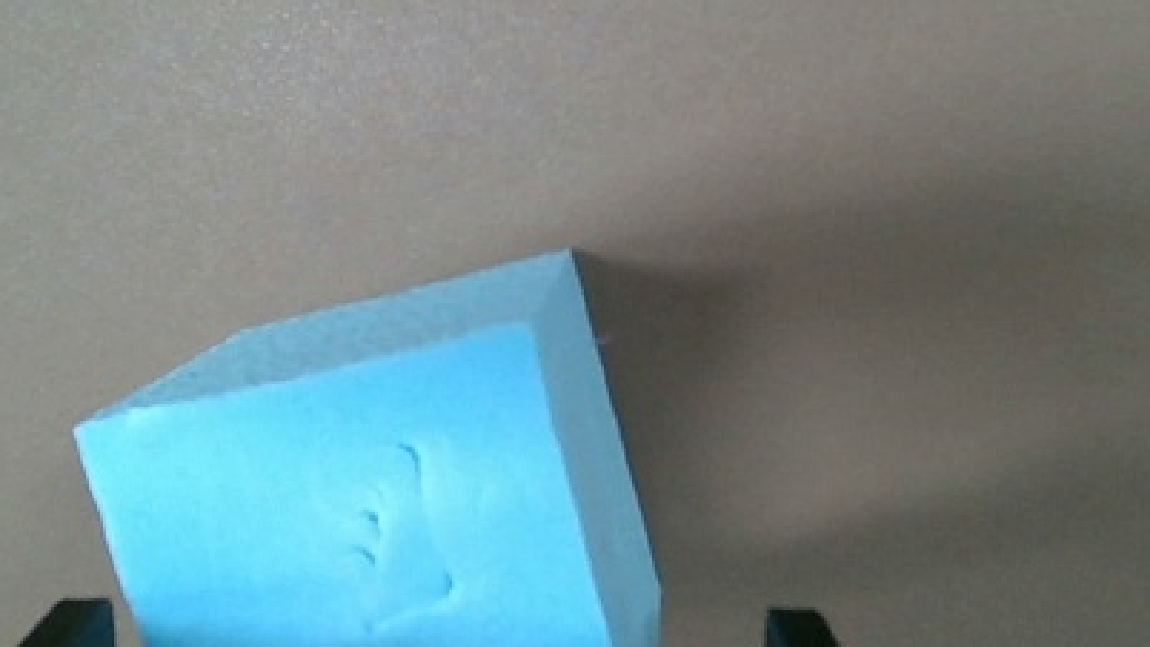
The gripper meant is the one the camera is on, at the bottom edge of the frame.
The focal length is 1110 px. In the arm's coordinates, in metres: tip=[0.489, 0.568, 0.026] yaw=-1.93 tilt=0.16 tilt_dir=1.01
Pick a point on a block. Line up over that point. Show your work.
Block: at (387, 559)
Going straight down, the gripper lands at: (449, 630)
Error right in the image ≈ 0.003 m
Error up in the image ≈ 0.027 m
Image right, in the arm's axes = (cos(yaw), sin(yaw)) = (cos(-1.93), sin(-1.93)) = (-0.352, -0.936)
Image up, in the arm's axes = (-sin(yaw), cos(yaw)) = (0.936, -0.352)
Move = error right × image right + error up × image up = 0.003 × (-0.352, -0.936) + 0.027 × (0.936, -0.352) = (0.024, -0.012) m
New position = tip + move = (0.489, 0.568) + (0.024, -0.012) = (0.513, 0.556) m
Length of the move = √(0.024² + (-0.012)²) = 0.027 m
Lined up already (within 0.02 m)? 0.027 ≥ 0.02, so no
